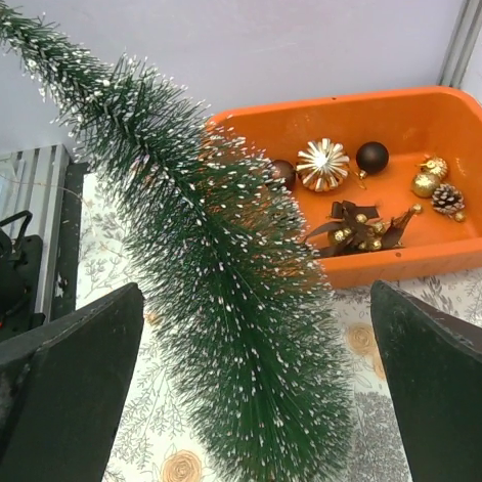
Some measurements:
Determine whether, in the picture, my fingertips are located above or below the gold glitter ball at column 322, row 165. Below.
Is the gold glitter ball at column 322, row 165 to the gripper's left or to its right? Right.
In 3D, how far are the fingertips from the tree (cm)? 3.1 centimeters.
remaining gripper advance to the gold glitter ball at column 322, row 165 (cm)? 34.6 centimeters.
